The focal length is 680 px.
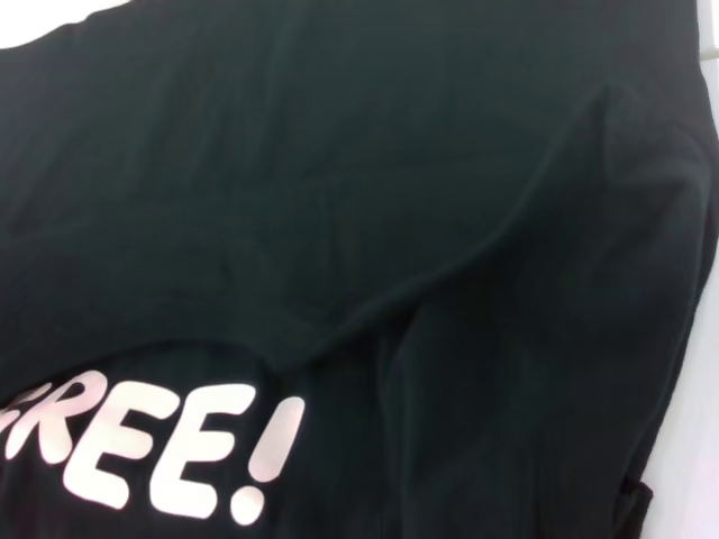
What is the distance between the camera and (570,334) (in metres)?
0.243

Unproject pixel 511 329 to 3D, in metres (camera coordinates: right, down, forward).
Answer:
(0.054, 0.022, 0.253)

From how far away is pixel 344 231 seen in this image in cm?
31.4

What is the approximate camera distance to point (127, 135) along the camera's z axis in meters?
0.430

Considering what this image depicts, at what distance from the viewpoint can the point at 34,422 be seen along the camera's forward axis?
1.056 ft

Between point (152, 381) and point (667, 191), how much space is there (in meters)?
0.231

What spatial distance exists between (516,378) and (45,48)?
1.584 feet

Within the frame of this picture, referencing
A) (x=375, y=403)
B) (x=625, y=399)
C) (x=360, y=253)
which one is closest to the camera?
(x=625, y=399)

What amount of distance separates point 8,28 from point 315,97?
1.243 ft

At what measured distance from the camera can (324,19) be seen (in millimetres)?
410

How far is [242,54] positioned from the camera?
0.426m

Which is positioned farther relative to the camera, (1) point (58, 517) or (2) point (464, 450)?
(1) point (58, 517)

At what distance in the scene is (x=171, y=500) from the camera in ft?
0.896

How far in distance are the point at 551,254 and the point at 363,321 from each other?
8.0cm

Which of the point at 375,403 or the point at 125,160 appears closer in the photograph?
the point at 375,403

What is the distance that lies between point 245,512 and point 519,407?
0.360 ft

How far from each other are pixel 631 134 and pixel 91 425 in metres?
0.264

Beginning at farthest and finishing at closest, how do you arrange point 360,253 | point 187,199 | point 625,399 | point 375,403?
point 187,199 > point 360,253 > point 375,403 > point 625,399

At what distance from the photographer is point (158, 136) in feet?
1.362

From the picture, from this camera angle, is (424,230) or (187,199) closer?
(424,230)

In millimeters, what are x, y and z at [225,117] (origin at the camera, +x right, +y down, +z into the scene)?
(-82, -90, 399)

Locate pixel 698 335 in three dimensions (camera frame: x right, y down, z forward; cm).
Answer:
(11.2, 2.2, 23.1)

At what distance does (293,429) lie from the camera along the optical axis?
269 mm
